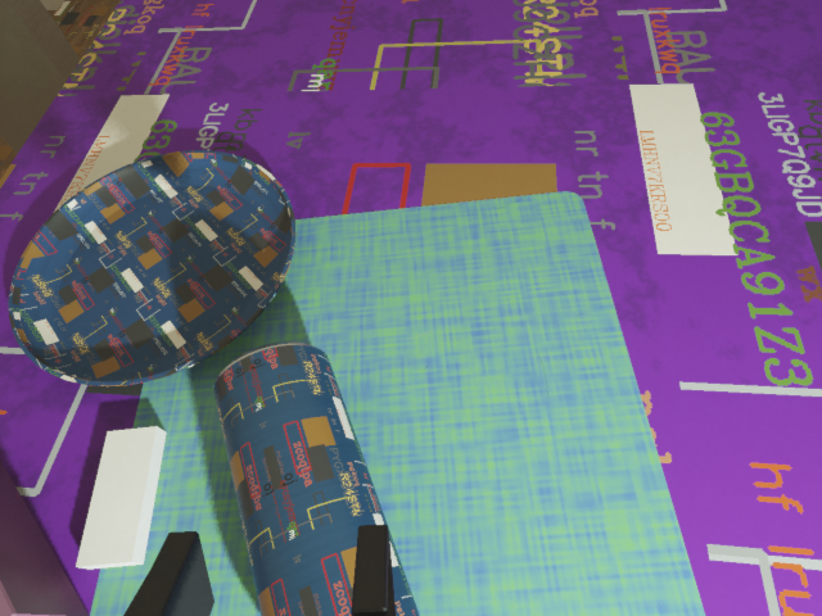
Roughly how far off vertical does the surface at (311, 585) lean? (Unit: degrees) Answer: 86
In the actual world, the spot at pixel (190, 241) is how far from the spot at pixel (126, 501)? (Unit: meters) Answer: 0.16
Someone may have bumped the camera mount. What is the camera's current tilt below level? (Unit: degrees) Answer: 58
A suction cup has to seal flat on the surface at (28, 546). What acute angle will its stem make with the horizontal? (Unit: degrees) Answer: 0
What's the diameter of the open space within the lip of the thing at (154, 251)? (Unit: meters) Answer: 0.16
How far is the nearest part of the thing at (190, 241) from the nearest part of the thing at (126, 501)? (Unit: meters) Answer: 0.02
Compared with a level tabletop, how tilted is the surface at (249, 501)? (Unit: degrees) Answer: 41
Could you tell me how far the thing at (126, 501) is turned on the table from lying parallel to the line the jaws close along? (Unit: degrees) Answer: 88
